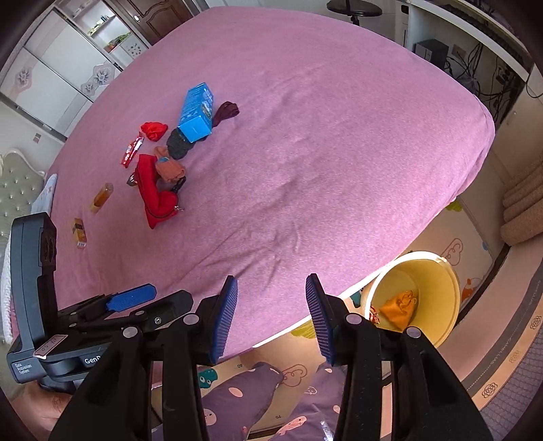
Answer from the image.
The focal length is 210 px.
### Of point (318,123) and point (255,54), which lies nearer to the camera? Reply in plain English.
Point (318,123), by the look of it.

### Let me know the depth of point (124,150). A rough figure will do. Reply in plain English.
I'd say 50 centimetres.

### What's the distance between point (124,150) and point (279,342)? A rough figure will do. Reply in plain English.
About 86 centimetres, straight-line.

